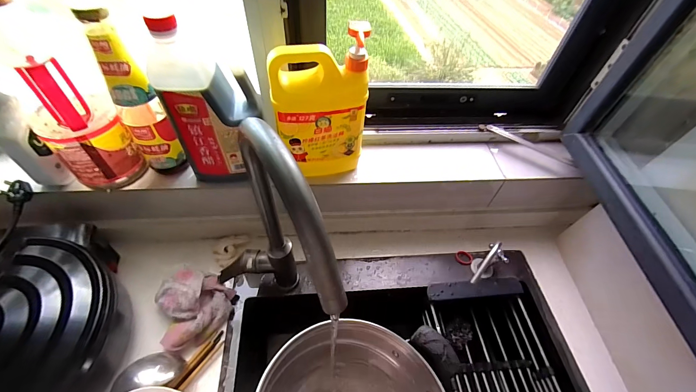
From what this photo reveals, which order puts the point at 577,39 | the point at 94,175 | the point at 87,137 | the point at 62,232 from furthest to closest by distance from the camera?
1. the point at 577,39
2. the point at 62,232
3. the point at 94,175
4. the point at 87,137

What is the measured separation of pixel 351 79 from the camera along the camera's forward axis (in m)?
0.443

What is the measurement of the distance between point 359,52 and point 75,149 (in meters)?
0.424

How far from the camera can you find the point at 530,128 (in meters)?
0.669

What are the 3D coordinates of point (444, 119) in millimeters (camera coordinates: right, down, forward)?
(207, -165, 669)

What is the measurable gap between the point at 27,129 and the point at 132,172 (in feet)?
0.444

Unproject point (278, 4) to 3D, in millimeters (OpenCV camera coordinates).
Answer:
(-95, -263, 427)

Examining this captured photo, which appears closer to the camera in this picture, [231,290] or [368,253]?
[231,290]

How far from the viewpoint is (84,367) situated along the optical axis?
0.394m

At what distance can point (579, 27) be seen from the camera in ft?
1.881

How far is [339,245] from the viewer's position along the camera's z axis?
0.638 metres

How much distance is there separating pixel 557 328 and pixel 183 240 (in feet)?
2.345

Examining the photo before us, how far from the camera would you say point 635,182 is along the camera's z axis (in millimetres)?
487

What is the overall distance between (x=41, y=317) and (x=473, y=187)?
31.70 inches

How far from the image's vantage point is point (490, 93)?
2.163 feet

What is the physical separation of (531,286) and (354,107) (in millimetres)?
491

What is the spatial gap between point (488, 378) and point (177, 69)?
708 millimetres

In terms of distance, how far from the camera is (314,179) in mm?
558

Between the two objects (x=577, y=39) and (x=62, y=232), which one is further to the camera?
(x=577, y=39)

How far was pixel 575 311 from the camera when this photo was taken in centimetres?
58.4

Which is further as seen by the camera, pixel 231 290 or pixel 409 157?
pixel 409 157

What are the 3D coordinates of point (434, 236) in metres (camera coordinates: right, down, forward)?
(0.186, 0.088, 0.669)

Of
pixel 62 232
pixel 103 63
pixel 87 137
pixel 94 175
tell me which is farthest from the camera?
pixel 62 232
